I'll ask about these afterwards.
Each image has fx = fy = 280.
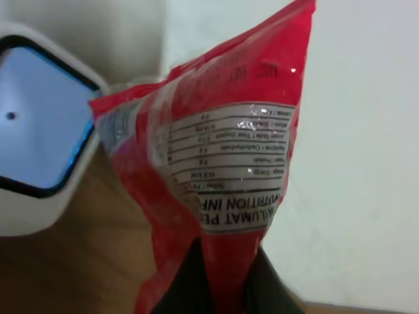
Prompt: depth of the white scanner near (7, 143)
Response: 6.6 in.

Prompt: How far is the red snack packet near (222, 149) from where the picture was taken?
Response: 2.7 in.

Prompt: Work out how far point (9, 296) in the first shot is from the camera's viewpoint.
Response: 8.6 in.

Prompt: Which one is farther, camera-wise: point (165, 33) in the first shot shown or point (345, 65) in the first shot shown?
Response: Point (345, 65) in the first shot shown.

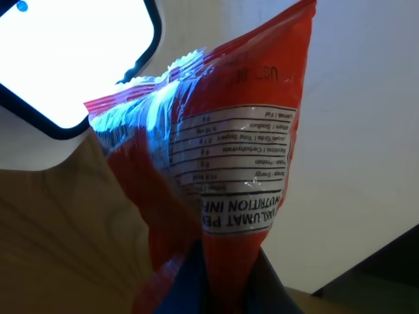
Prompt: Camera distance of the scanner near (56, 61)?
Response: 4.9 in.

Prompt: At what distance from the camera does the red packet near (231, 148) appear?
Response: 2.7 in.

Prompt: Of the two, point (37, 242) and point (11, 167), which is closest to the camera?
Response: Point (11, 167).

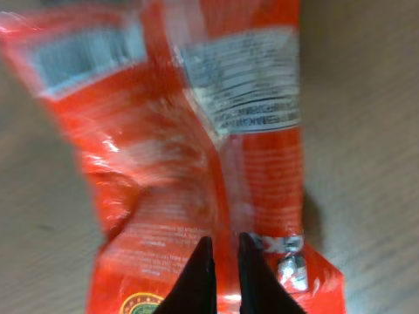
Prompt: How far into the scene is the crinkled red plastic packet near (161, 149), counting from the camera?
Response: 5.0 in.

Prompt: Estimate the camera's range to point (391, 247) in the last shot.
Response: 5.4 in.

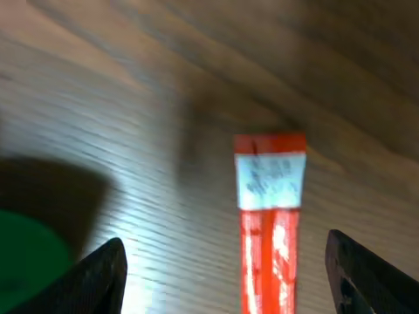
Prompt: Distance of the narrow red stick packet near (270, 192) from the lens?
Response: 5.2 in.

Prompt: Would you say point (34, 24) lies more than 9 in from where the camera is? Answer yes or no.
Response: No.

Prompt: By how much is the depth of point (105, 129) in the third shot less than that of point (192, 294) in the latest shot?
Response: 0.9 in.

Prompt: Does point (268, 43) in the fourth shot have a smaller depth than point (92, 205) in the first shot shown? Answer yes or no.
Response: Yes.

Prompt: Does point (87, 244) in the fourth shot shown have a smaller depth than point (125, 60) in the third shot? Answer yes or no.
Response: No.

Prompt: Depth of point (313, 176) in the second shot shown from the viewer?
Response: 15.9 in.

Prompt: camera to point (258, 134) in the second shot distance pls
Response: 2.7 in.

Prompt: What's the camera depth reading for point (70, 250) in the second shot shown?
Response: 11.1 in.

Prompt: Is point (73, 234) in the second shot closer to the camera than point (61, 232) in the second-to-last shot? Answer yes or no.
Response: No.

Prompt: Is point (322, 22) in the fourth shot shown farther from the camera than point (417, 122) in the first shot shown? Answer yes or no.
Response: No.

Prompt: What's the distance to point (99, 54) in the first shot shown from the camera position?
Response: 9.4 in.

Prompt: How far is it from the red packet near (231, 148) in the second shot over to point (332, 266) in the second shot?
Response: 25.4 in.

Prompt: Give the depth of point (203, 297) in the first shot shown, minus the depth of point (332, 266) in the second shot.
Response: -21.4 in.

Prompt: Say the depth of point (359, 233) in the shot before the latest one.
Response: 5.3 in.

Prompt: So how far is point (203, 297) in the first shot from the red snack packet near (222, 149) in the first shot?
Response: 1.3 in.

